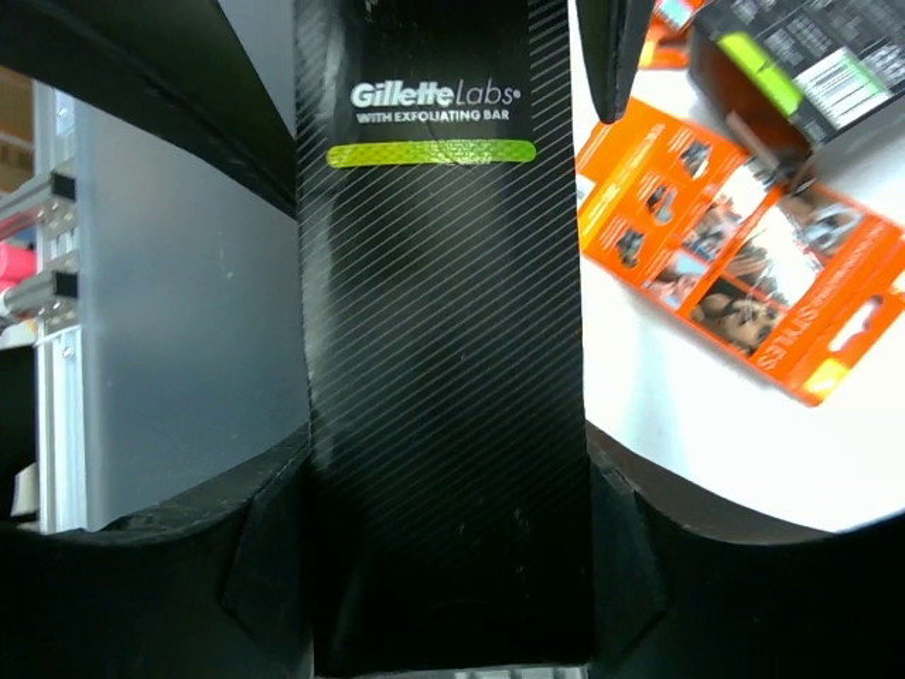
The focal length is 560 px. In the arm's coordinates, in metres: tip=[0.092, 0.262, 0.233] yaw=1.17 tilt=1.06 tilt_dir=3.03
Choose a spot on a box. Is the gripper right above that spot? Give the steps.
Box: at (786, 279)
Spot straight below the gripper: (610, 407)
Error right in the picture ≈ 0.100 m
Error up in the picture ≈ 0.069 m
Picture right, in the arm's axes = (cos(yaw), sin(yaw)) = (cos(1.17), sin(1.17)) = (0.390, 0.921)
Picture up, in the arm's axes = (-sin(yaw), cos(yaw)) = (-0.921, 0.390)
Move = error right × picture right + error up × picture up = 0.100 × (0.390, 0.921) + 0.069 × (-0.921, 0.390) = (-0.025, 0.119) m
New position = tip + move = (0.092, 0.262) + (-0.025, 0.119) = (0.067, 0.381) m
Length of the move = √((-0.025)² + 0.119²) = 0.122 m
Lined up (within 0.02 m)? 0.122 ≥ 0.02, so no
